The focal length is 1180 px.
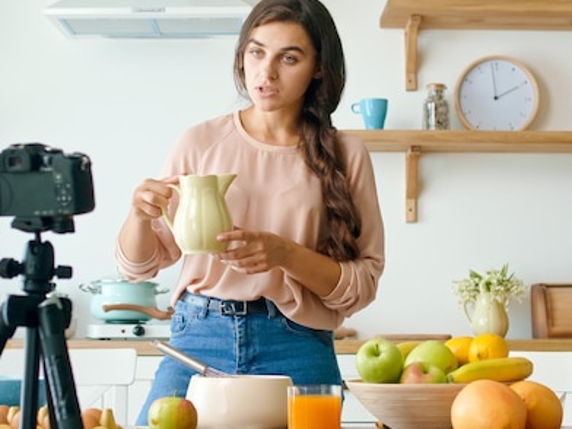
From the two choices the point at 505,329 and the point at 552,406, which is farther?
the point at 505,329

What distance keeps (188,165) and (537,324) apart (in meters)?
2.00

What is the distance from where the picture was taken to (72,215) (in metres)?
1.05

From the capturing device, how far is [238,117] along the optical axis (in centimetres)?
212

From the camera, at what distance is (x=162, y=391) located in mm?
1857

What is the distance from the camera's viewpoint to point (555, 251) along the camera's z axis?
13.0 ft

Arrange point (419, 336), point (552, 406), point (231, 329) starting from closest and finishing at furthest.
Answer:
point (552, 406)
point (231, 329)
point (419, 336)

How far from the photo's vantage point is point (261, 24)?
2029mm

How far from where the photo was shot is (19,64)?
393 centimetres

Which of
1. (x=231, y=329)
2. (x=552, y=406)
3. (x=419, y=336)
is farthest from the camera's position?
(x=419, y=336)

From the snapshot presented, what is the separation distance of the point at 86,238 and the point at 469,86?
1365 mm

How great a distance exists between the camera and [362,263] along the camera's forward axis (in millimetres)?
1986

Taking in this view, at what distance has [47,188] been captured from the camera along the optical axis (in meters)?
1.06

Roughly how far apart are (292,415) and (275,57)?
78 cm

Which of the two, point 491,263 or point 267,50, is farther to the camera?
point 491,263

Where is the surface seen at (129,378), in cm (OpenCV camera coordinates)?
(-30, 31, 224)

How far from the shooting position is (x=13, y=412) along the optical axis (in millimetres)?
1431

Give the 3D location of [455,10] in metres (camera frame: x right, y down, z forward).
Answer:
(0.54, -0.65, 3.77)

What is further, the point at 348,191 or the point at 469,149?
the point at 469,149

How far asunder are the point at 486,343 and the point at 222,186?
42cm

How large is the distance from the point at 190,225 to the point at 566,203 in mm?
2577

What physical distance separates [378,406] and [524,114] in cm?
258

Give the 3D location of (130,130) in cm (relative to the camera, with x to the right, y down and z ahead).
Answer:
(-52, -28, 391)
